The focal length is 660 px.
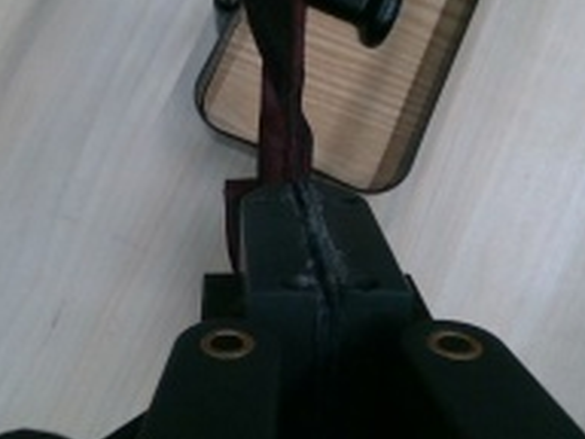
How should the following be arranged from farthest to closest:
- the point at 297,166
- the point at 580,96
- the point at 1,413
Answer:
the point at 580,96
the point at 1,413
the point at 297,166

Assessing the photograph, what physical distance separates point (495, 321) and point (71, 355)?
19.5 centimetres

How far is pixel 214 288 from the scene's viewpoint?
0.104 m

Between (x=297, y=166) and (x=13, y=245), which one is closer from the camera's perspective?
(x=297, y=166)

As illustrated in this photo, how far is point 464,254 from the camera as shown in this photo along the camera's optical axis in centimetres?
31.5

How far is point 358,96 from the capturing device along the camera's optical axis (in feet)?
1.008

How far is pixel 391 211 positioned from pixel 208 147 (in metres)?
0.091

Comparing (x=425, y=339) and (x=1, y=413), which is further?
(x=1, y=413)

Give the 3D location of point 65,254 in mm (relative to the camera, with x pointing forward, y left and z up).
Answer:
(301, 106, -16)

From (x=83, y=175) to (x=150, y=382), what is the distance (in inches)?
3.97

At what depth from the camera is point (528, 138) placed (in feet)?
1.053

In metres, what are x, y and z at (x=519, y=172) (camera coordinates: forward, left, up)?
(0.320, -0.106, 0.022)

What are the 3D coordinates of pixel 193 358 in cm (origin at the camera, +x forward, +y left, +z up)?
(7.3, 1.1, -1.5)

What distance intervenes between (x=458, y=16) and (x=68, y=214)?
205 millimetres

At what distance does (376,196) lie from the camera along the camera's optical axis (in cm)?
31.3

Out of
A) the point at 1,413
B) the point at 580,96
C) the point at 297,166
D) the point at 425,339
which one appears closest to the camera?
the point at 425,339

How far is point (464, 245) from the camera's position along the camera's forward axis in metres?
0.315

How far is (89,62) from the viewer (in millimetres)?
308

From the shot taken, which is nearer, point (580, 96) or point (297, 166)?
point (297, 166)

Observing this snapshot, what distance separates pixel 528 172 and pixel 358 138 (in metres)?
0.083

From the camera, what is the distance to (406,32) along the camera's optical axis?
31.1 centimetres

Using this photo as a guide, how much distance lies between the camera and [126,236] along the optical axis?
0.996 ft
